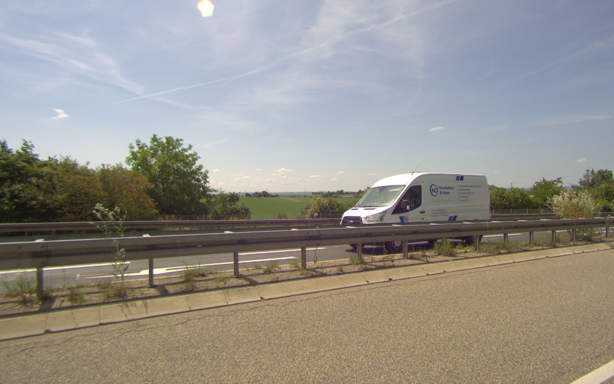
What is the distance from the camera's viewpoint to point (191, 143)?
35.0m

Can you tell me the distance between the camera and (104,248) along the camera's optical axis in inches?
179

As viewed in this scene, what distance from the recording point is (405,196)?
10.5 m

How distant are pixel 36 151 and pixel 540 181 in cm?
5514

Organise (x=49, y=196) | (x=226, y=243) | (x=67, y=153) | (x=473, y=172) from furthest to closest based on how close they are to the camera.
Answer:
(x=67, y=153), (x=49, y=196), (x=473, y=172), (x=226, y=243)

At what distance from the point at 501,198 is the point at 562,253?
40010 mm

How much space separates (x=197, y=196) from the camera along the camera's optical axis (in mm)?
35581

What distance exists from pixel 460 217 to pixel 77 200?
17479 millimetres

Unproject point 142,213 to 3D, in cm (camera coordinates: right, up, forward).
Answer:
(-846, -104, 1758)

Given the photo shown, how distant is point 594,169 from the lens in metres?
52.1

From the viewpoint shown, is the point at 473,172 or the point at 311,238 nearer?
the point at 311,238

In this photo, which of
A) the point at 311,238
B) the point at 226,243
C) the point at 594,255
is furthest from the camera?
the point at 594,255

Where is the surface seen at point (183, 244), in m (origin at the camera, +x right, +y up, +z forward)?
(-1.84, -0.76, 5.11)

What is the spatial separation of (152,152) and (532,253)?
32.1m

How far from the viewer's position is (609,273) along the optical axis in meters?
6.92

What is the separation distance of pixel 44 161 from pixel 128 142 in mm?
12550

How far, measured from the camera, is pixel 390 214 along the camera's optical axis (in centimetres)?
1021

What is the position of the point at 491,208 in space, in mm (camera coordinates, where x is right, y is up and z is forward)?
(6774, -587, 12660)

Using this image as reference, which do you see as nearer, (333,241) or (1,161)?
(333,241)

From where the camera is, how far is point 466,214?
11865mm

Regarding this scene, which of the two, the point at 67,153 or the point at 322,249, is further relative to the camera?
the point at 67,153

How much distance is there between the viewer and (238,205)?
48.3 metres

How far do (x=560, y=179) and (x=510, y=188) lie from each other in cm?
982
